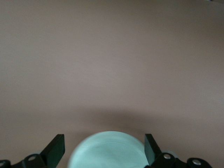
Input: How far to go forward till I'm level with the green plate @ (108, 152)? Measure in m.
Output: 0.109 m
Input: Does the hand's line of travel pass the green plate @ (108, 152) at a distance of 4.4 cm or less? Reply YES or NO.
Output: NO
